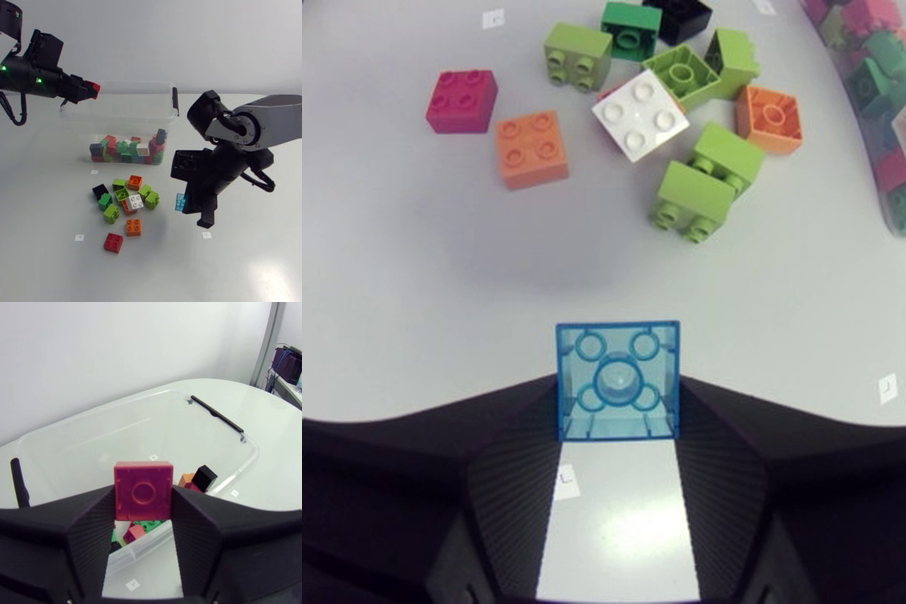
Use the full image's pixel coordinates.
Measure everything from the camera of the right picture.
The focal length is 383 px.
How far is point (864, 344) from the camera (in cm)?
18.9
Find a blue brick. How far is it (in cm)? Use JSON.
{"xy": [618, 381], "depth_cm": 10.3}
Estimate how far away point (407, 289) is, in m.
0.174
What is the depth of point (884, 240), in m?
0.200
